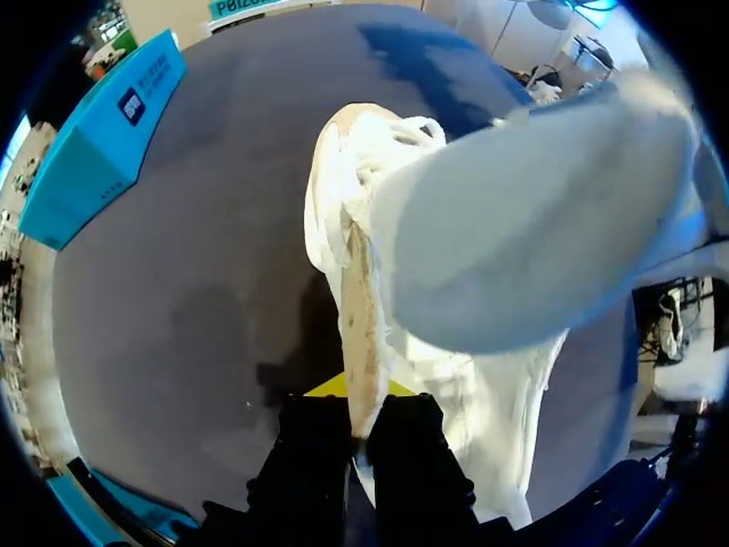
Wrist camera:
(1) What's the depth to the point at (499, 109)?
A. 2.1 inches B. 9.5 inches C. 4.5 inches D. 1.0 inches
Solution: B.
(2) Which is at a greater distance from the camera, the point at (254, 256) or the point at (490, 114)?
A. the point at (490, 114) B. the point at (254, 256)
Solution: A.
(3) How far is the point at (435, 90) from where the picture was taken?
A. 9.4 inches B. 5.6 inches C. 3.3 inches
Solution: A.
